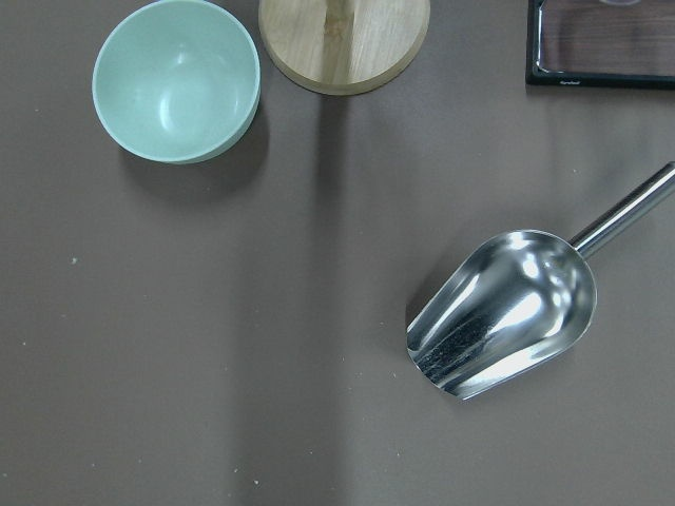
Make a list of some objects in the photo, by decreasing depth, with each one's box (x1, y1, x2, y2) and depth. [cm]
light green bowl: [93, 0, 261, 163]; 42.9 cm
round wooden lid: [259, 0, 430, 95]; 42.2 cm
black rectangular tray: [526, 0, 675, 89]; 41.1 cm
metal scoop: [407, 162, 675, 400]; 37.8 cm

